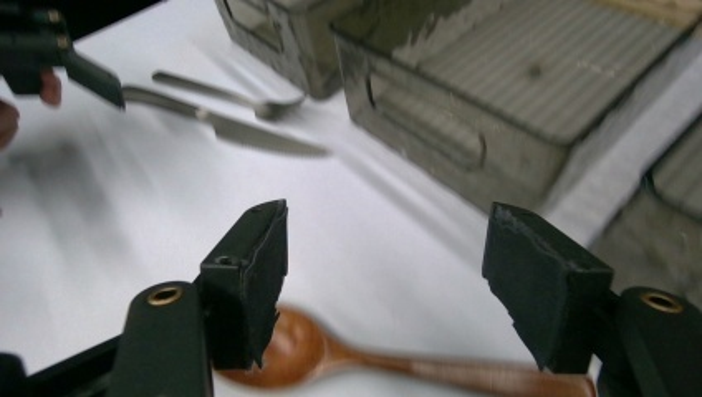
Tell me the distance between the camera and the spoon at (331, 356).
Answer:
169 millimeters
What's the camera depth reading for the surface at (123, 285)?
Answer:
223 millimeters
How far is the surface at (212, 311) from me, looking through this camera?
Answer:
67 millimeters
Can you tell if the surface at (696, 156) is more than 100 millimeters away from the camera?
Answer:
Yes
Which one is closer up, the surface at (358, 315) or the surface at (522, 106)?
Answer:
The surface at (358, 315)
